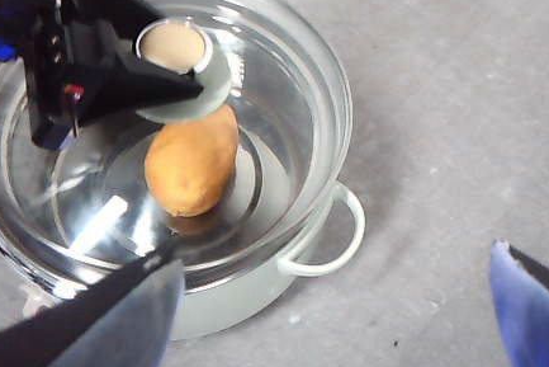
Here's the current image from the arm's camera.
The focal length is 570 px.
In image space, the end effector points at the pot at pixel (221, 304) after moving down.
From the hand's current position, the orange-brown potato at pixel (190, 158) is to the left.
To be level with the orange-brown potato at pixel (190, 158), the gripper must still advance 26.6 centimetres.
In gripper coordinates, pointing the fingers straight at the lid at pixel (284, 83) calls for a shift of 4.0 centimetres left and 4.2 centimetres down.
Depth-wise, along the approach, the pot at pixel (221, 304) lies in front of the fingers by 19.7 centimetres.
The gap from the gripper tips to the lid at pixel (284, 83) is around 31.3 centimetres.
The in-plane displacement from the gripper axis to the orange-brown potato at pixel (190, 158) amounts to 10.6 centimetres left and 8.6 centimetres down.
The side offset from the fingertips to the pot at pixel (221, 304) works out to 7.6 centimetres left.
